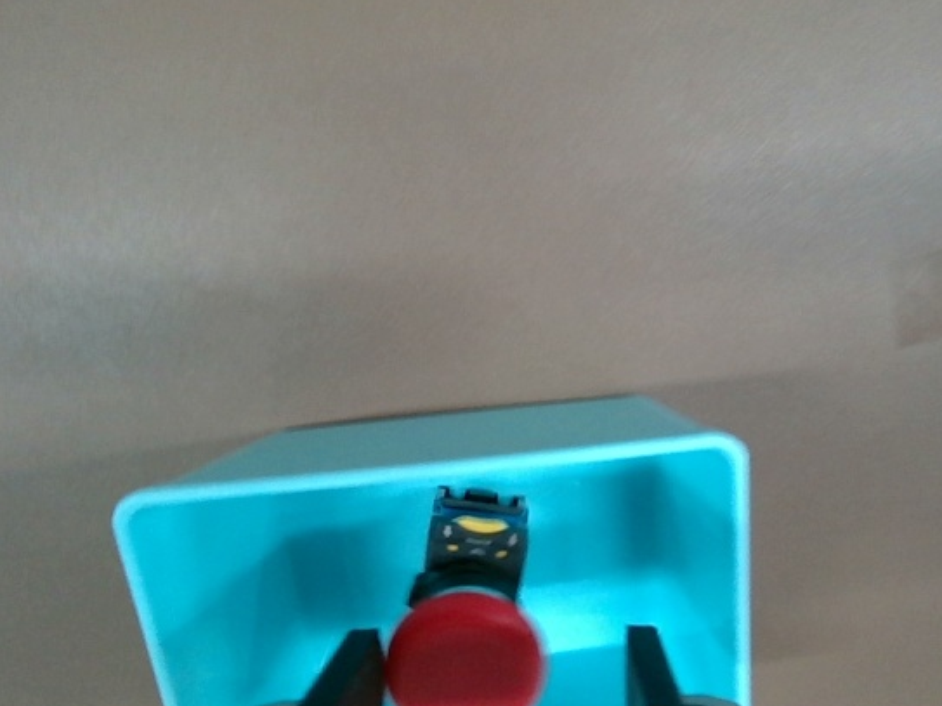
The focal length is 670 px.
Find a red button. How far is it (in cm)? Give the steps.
Position in the image: (465, 663)
Edge pixels: (387, 666), (543, 666)
Size in the image = 543 - 387 = 156 px
Real size ≈ 3.5 cm
Depth = focal length × real size / size in the image = 670 × 3.5 / 156 = 15.0 cm
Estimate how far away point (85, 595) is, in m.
0.225
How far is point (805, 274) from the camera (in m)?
0.214
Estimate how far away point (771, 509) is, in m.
0.233
